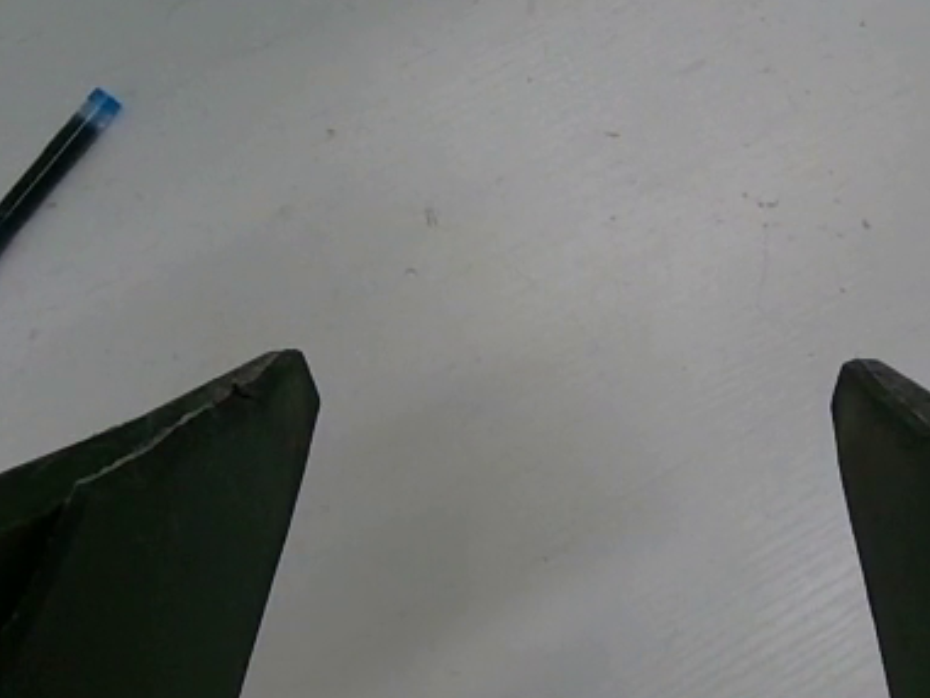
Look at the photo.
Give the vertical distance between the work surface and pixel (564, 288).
Its height is 0.000 m.

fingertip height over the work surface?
I'd estimate 0.158 m.

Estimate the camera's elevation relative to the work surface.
It's 0.308 m up.

